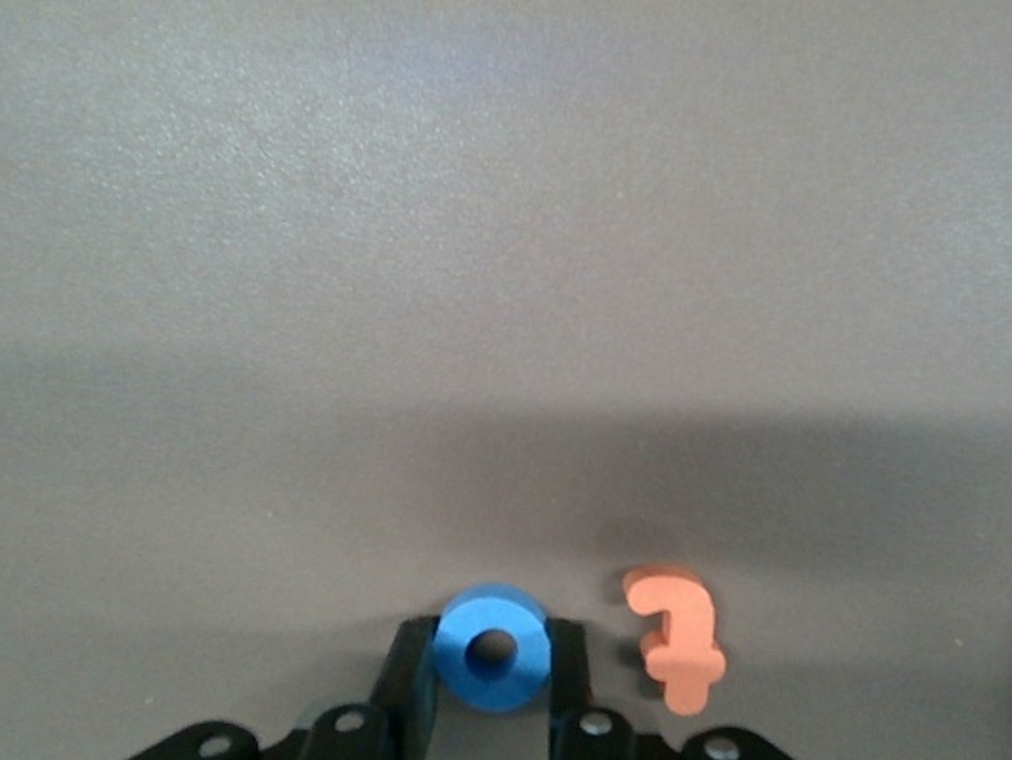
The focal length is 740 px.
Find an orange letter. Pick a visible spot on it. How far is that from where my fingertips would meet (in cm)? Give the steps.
Where the fingertips would meet: pixel (495, 670), depth: about 16.4 cm
Orange letter: pixel (682, 655), depth: about 15.2 cm
Forward = object depth - fingertip depth = 15.2 - 16.4 = -1.2 cm
Right of the fingertips: about 3.9 cm
Down from the fingertips: about -0.7 cm
Straight-line distance = sqrt(forward^2 + right^2 + down^2) = sqrt((-1.2)^2 + 3.9^2 + (-0.7)^2) = 4.1 cm
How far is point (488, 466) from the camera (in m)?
0.156
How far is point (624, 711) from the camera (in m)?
0.162
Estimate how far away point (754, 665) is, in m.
0.160
